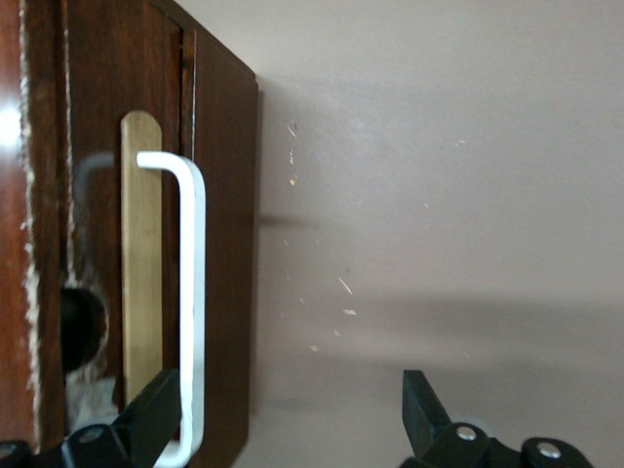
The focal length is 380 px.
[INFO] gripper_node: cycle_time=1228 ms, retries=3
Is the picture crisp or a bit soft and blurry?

A bit soft and blurry

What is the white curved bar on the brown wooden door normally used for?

Pulling the door open

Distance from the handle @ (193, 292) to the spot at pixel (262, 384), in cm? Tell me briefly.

20.1 centimeters or so.

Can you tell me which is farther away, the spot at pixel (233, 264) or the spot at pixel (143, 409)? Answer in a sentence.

The spot at pixel (233, 264), it's more distant.

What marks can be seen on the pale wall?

The wall has small scattered chips and scratches.

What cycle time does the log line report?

The log line reports a cycle time of 1228 ms.

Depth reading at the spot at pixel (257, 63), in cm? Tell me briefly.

Roughly 33.1 centimeters from the viewpoint.

